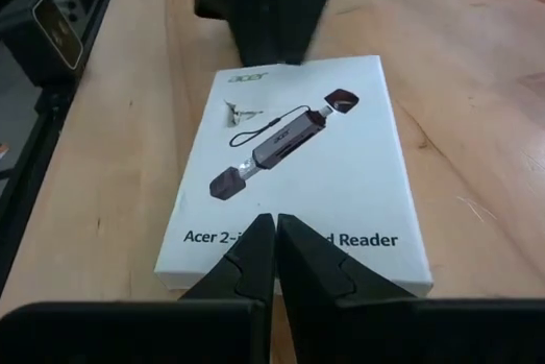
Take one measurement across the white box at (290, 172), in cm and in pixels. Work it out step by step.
True span ~ 6.6 cm
Edge pixels: (185, 170), (406, 176)
Span in pixels = sqrt((406 - 185)**2 + (176 - 170)**2) = 221 px
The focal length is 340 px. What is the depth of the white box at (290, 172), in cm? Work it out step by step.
Distance from the camera = focal length * true span / span in pixels = 340 * 6.6 / 221 = 10.2 cm
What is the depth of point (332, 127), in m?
0.110
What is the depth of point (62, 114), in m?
0.153
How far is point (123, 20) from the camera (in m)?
0.212
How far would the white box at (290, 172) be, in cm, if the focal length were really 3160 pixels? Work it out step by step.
Distance from the camera = focal length * true span / span in pixels = 3160 * 6.6 / 221 = 94.4 cm
